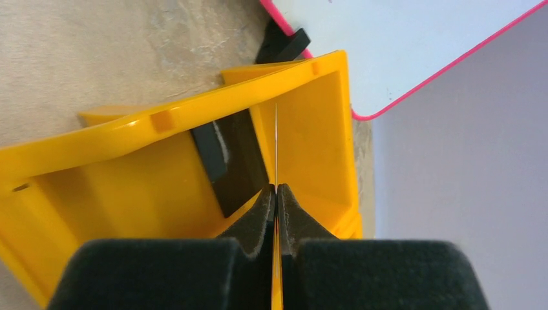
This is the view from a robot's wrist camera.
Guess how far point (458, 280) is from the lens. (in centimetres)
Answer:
3.0 centimetres
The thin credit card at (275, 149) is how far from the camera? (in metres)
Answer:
0.225 metres
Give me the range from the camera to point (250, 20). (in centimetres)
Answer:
21.0 centimetres
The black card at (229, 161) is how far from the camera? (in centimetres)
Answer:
20.8 centimetres
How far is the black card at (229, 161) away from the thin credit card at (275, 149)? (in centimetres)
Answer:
3.9 centimetres
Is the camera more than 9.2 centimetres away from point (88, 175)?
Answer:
yes
